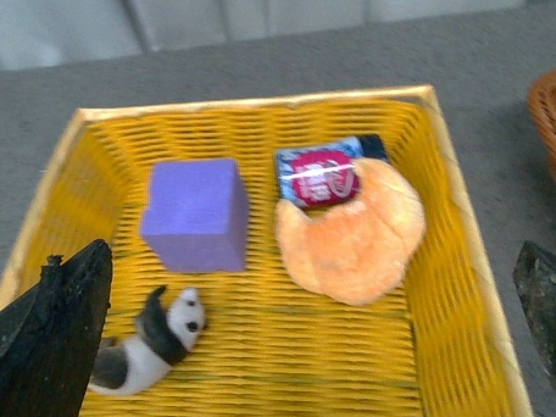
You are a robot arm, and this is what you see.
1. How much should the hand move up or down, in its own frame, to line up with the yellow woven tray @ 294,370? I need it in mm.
Down by 193 millimetres.
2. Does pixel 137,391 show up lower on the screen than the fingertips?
Yes.
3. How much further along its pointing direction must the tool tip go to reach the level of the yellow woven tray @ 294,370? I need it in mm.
Approximately 121 millimetres.
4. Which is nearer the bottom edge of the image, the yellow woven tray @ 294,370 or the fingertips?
The yellow woven tray @ 294,370.
